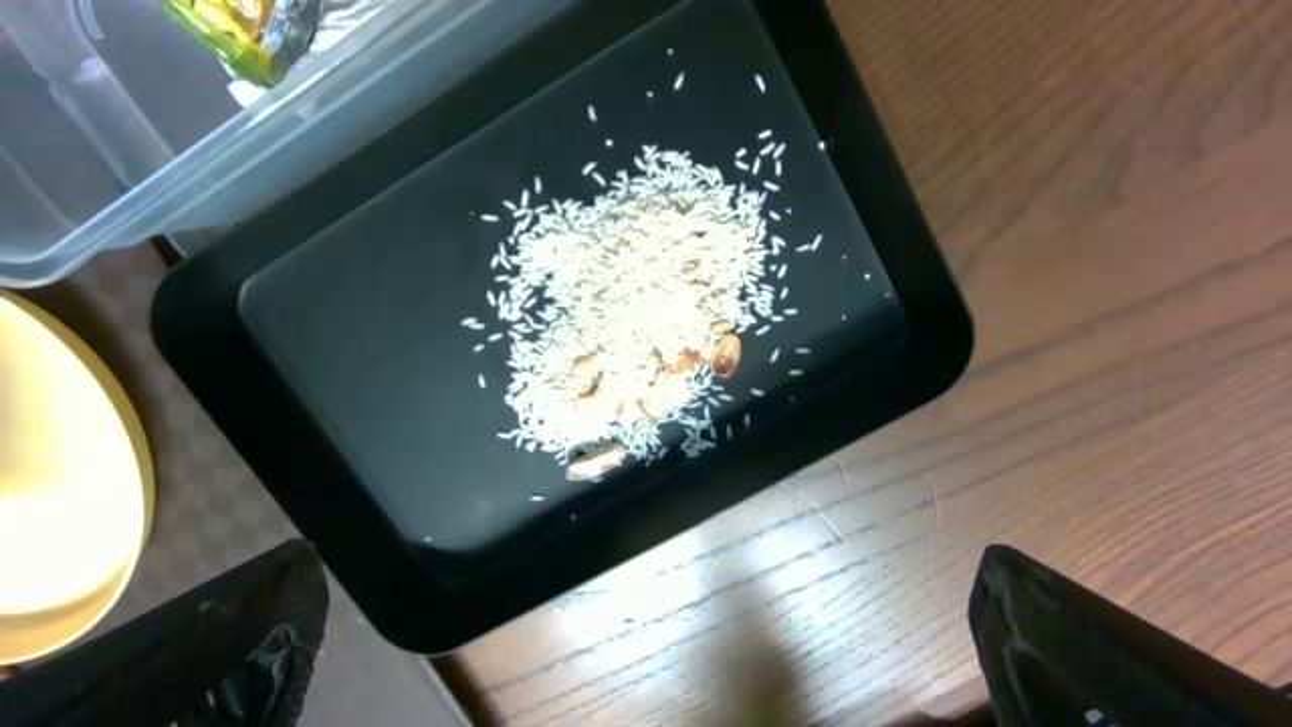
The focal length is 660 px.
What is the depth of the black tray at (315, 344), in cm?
26.4
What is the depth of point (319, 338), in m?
0.28
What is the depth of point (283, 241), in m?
0.27
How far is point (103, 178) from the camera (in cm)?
26.1
